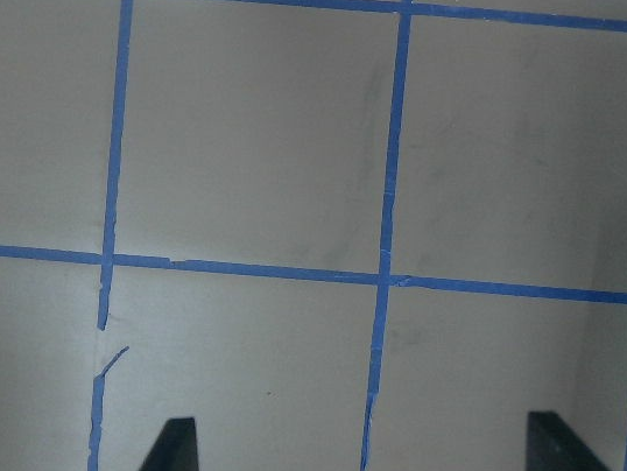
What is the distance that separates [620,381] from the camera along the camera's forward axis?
0.48m

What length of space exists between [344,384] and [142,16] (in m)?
0.37

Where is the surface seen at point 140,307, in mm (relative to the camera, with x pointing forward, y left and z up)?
(485, 154, -64)

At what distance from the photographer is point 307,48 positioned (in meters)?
0.47

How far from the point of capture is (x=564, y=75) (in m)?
0.47

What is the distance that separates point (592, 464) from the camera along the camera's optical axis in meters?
0.12

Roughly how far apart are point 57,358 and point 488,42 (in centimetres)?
47.5

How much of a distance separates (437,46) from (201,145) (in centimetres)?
22.6

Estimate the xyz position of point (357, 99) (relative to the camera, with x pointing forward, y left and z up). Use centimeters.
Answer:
(47.2, -3.9, 12.0)

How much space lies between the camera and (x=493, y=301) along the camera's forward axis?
482 millimetres

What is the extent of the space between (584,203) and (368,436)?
28.5 cm

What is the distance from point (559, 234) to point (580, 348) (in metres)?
0.10

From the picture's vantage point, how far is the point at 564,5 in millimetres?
466

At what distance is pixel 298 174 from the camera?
47.7 cm

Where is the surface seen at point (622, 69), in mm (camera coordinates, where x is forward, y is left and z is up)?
(468, -274, 147)

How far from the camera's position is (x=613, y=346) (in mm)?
483

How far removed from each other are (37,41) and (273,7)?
0.21m

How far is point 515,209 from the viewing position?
0.48 m
